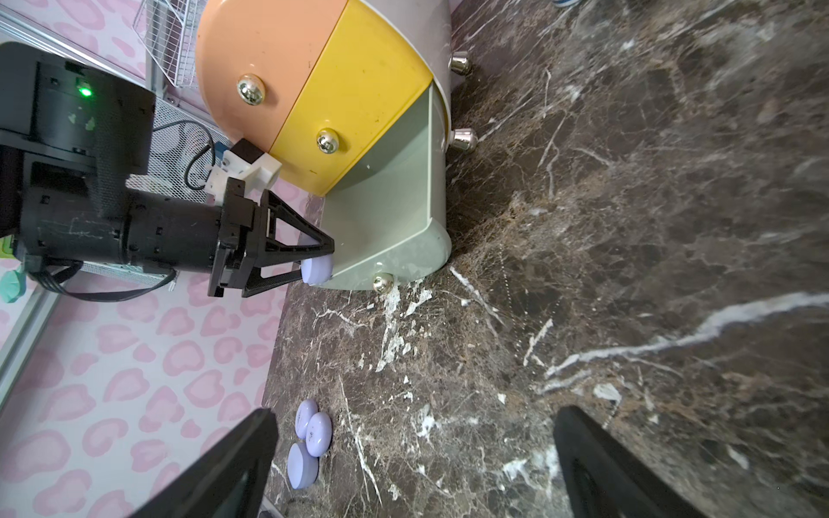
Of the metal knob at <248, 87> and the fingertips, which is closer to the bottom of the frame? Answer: the fingertips
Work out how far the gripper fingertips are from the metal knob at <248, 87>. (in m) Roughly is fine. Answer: 0.26 m
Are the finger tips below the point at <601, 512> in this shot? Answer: no
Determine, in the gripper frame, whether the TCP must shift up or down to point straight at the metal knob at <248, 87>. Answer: up
